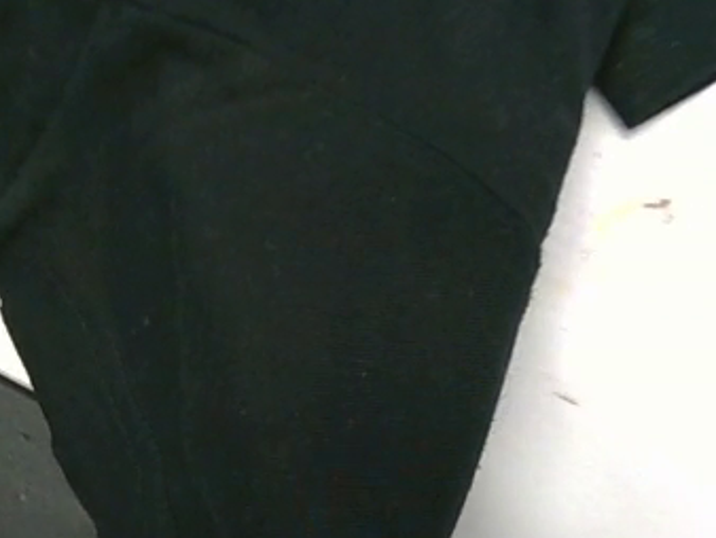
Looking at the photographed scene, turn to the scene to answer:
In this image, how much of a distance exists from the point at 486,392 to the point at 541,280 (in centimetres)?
2.8

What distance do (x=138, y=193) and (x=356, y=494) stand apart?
0.277ft

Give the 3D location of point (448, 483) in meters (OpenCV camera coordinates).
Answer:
(0.019, 0.046, 0.177)

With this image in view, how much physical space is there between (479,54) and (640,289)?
0.209 ft

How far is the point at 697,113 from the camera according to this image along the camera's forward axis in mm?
192

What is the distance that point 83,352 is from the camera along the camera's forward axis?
190 mm

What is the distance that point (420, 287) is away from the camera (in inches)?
7.30

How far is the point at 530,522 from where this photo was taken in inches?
7.16

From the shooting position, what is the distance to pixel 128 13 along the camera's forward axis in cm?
19.5

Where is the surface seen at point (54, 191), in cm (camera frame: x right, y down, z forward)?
(-7.1, -1.8, 19.4)

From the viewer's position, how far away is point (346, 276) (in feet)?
0.609

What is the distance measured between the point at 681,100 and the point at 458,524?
4.22 inches

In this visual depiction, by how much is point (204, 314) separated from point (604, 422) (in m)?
0.092

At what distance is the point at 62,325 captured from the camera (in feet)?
0.627

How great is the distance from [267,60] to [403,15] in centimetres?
3.3

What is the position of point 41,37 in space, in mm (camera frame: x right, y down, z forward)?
(-75, -55, 199)

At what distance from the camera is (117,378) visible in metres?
0.188

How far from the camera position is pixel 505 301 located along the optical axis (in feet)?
0.604
